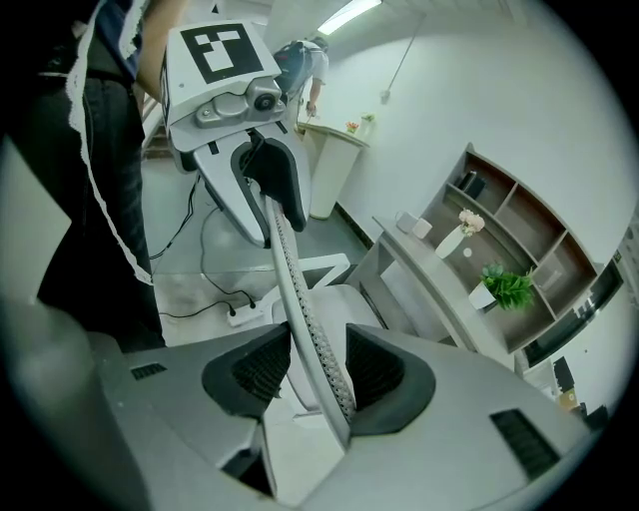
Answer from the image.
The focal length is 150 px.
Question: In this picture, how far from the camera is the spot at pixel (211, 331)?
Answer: Roughly 26.5in.

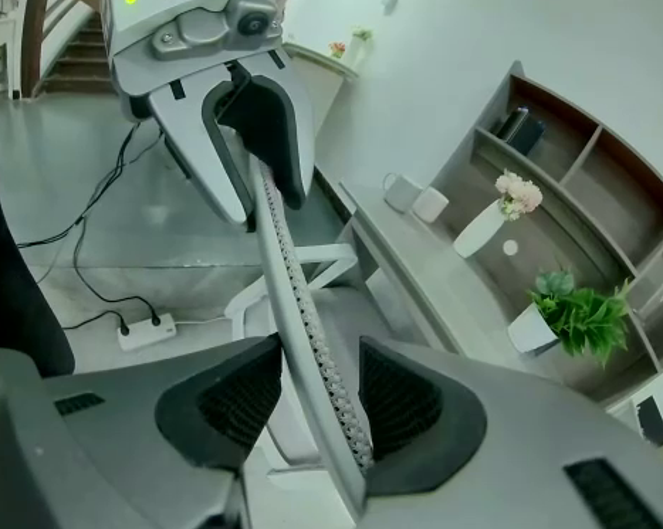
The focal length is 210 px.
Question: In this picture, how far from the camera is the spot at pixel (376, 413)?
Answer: Roughly 3.9in.

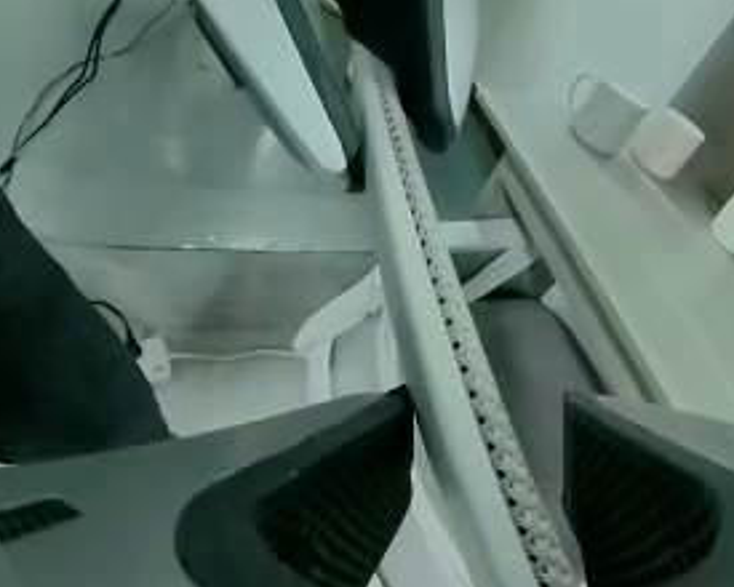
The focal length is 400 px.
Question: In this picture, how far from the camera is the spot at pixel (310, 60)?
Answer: Roughly 4.2in.

